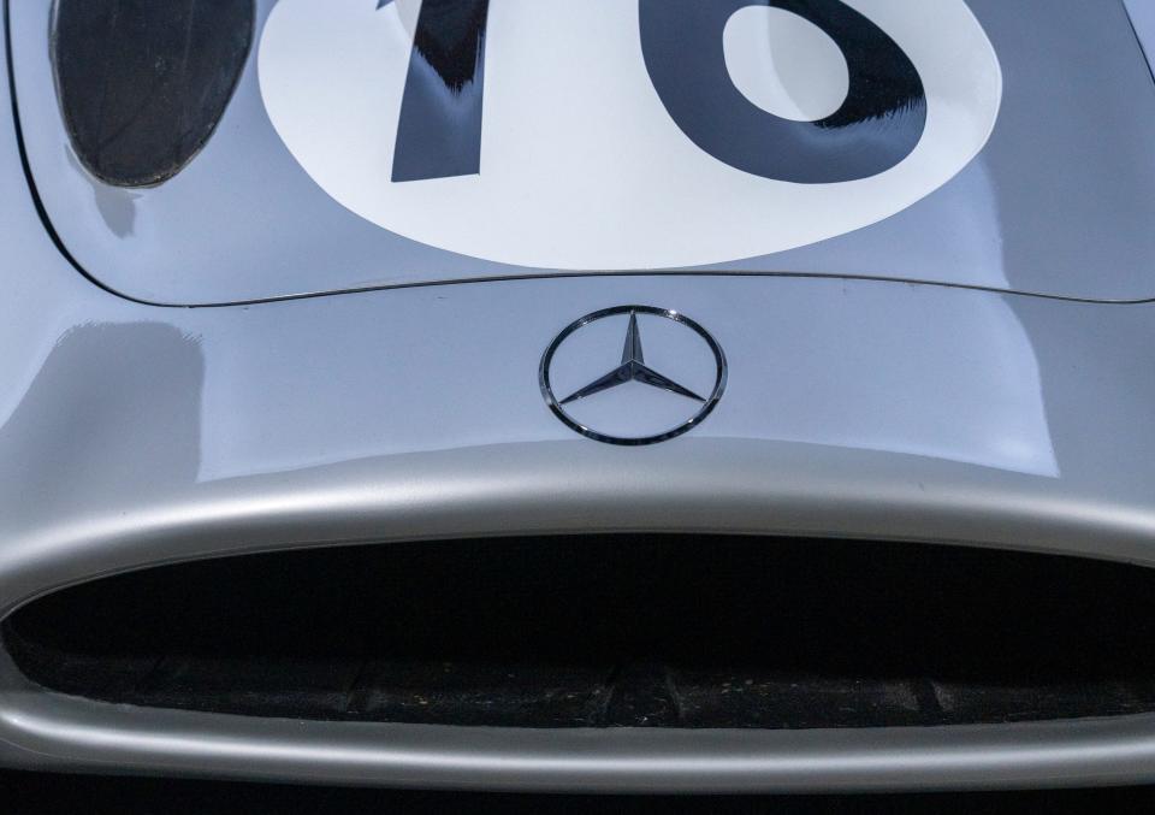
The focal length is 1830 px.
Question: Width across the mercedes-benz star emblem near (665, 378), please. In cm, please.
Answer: 13.1 centimeters

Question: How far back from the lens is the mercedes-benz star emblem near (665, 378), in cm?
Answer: 128.9 centimeters

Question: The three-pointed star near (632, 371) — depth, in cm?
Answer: 129.5 centimeters

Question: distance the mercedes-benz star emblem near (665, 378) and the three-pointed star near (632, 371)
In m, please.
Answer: 0.025 meters

